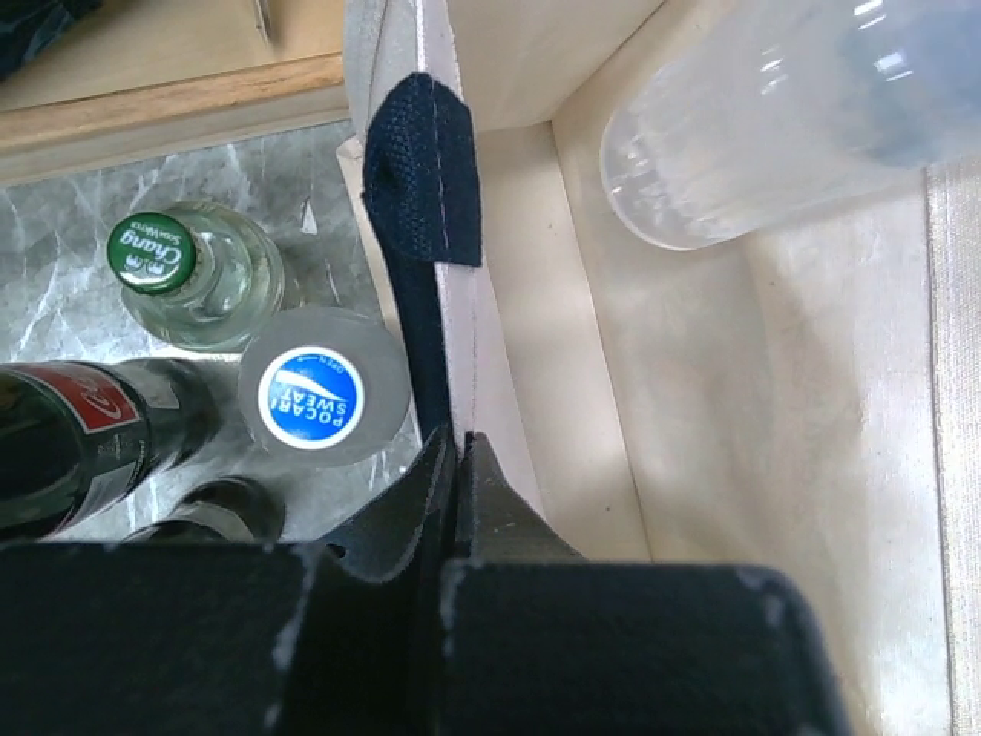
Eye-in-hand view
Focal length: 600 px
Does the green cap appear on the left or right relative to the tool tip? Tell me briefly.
left
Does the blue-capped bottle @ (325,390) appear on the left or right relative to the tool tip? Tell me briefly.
left
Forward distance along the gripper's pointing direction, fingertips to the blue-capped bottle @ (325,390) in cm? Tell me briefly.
Close to 2.1 centimeters.
